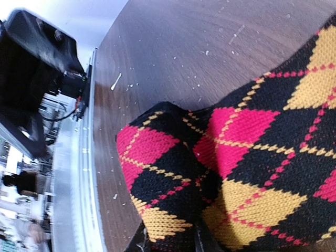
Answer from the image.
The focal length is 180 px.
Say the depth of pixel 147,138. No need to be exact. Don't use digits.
Eighty-one millimetres.
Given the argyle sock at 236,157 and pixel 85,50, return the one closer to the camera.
The argyle sock at 236,157.
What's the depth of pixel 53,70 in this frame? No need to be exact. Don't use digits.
One hundred thirty-seven millimetres.
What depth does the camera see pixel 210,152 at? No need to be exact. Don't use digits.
Eighty-nine millimetres.
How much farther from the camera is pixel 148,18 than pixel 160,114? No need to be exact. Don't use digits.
One hundred sixty-two millimetres.
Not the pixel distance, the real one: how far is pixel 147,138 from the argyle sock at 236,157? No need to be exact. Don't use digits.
Forty-one millimetres.
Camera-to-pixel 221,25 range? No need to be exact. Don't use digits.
One hundred twenty-one millimetres.
